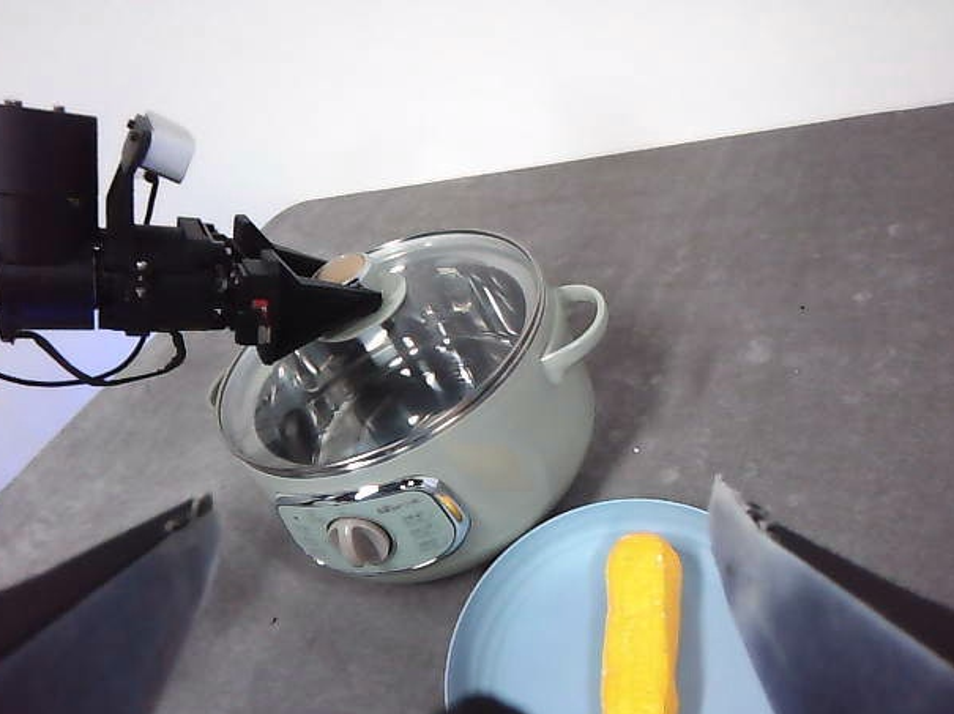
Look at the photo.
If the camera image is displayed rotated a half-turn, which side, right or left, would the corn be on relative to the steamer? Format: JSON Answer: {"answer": "left"}
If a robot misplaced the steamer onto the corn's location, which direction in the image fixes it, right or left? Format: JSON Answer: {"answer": "left"}
